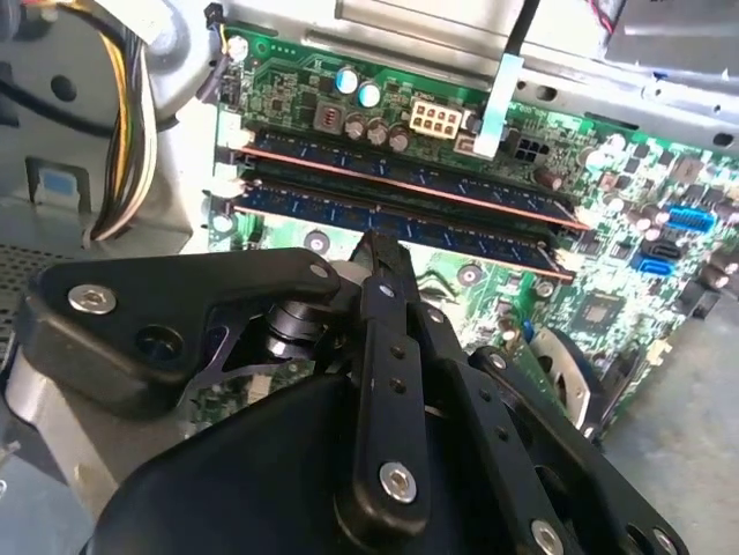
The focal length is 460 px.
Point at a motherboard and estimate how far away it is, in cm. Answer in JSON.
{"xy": [319, 120], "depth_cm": 18.0}
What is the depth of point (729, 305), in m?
0.215
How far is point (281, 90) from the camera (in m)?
0.181
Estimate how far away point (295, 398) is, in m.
0.077
